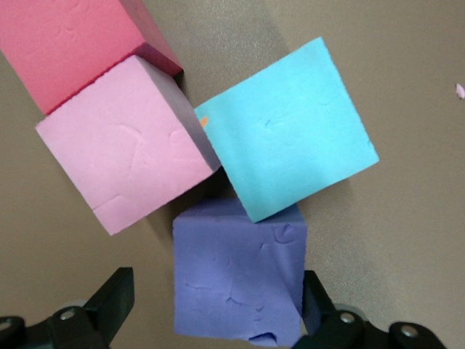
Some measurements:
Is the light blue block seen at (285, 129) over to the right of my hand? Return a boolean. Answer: True
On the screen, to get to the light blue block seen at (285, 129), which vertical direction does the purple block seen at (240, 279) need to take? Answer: Up
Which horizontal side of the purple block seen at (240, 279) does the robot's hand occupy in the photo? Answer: Left
